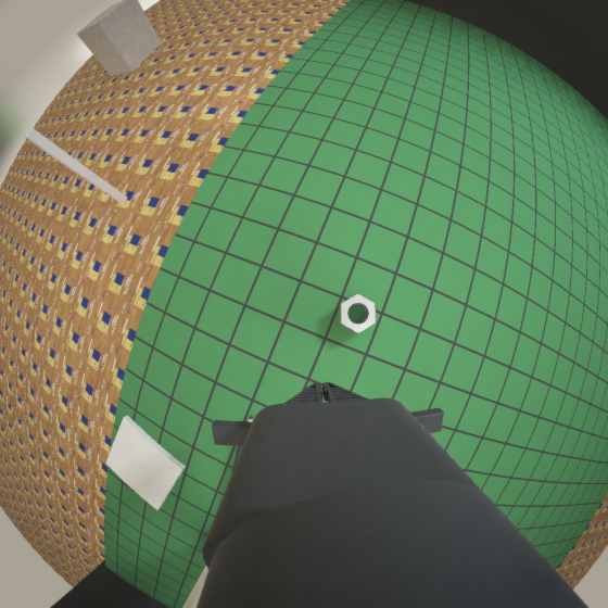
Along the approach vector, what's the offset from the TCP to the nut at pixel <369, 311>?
0.088 meters
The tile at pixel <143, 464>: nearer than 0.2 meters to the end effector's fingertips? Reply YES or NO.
NO
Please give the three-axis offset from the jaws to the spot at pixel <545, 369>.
Right 0.302 meters, down 0.036 meters and forward 0.076 meters
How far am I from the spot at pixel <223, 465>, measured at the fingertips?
0.193 meters
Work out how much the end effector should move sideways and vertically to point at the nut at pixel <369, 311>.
Right 0.051 meters and up 0.042 meters
